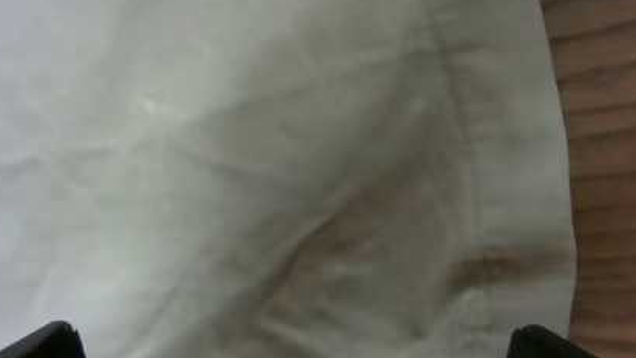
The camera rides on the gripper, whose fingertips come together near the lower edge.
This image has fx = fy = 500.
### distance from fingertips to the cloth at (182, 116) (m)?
The cloth is 0.090 metres away.

